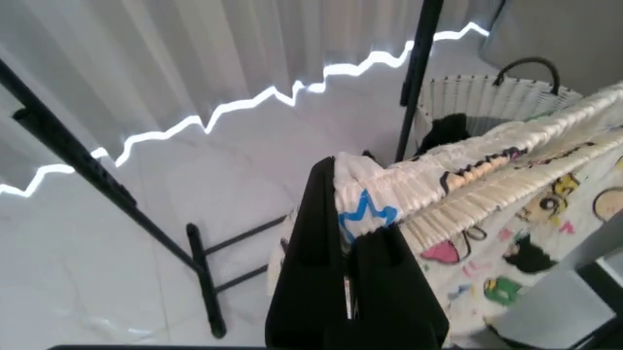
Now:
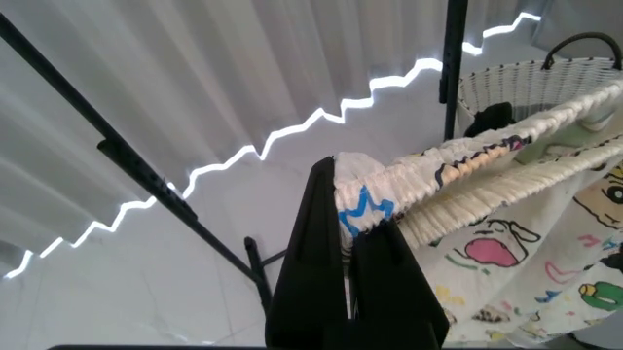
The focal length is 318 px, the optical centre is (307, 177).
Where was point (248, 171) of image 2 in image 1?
[192, 149]
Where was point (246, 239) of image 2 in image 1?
[189, 226]
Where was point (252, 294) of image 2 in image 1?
[192, 284]
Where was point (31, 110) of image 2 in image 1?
out of view
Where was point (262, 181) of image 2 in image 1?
[209, 163]
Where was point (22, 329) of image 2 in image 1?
out of view
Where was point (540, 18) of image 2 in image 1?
[489, 34]
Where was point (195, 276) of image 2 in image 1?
[126, 262]
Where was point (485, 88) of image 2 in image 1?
[442, 96]
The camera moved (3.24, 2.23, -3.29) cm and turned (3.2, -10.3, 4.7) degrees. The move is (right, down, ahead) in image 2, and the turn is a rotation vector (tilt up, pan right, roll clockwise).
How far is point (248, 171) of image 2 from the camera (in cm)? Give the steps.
In image 1: (192, 149)
Lens distortion: small
Without the rotation = (192, 149) rotated by (-3.2, 10.3, -4.7) degrees = (252, 175)
Shift in x = 252 - 248 = 4 px, too small to triangulate
Depth by eye ~ 144.4 cm
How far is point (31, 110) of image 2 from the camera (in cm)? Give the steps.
In image 1: out of view, so can't triangulate
Depth by eye ~ 106.7 cm
